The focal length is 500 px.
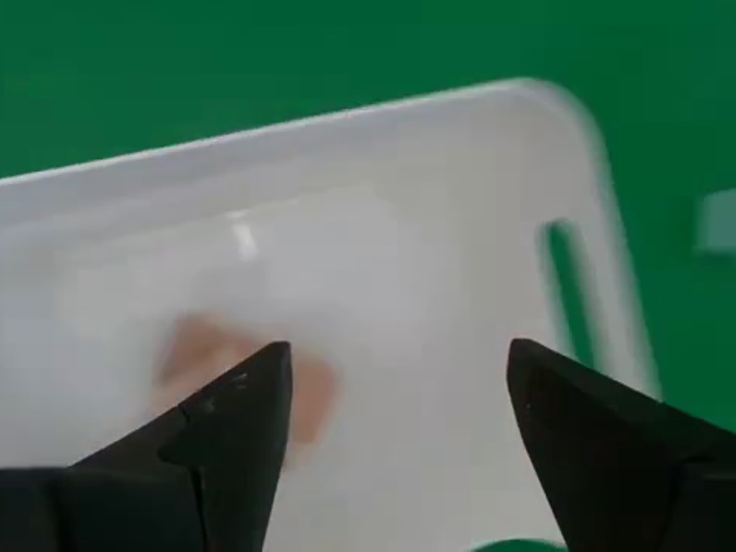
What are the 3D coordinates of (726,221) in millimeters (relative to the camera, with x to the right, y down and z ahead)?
(171, -26, 241)

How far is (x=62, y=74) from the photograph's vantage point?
0.574ft

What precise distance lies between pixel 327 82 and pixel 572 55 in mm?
123

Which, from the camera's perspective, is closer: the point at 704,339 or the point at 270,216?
the point at 270,216

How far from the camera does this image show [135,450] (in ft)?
0.20

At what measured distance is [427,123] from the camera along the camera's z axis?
0.22m

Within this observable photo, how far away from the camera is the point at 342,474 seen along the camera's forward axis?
20.6cm

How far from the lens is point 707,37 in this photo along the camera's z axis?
26.4 centimetres

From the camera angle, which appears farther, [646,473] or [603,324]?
[603,324]

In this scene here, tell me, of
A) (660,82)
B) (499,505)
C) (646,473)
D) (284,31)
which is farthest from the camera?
(660,82)

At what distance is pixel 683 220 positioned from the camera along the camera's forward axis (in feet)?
0.85

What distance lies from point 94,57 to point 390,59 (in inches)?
4.55

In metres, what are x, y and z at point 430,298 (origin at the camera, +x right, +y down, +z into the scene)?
(0.027, 0.010, 0.217)

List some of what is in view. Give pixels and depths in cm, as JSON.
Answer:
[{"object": "salmon block", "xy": [198, 358], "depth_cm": 18.8}]

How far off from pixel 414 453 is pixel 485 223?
10.6 centimetres

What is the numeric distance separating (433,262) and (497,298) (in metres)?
0.04

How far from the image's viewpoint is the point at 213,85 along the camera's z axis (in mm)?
191

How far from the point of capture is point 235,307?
7.59 inches
